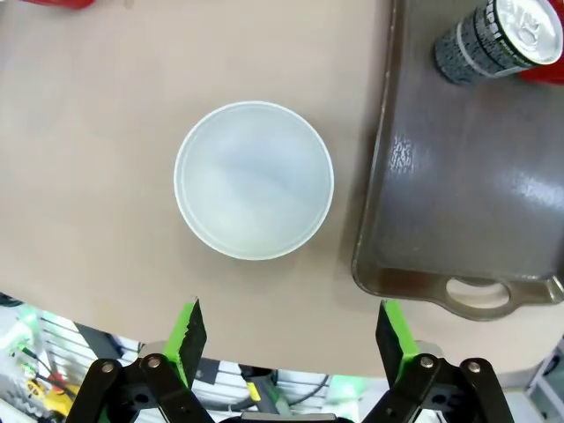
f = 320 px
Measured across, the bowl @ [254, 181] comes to 113 mm.
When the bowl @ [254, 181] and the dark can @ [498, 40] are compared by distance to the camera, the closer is the dark can.
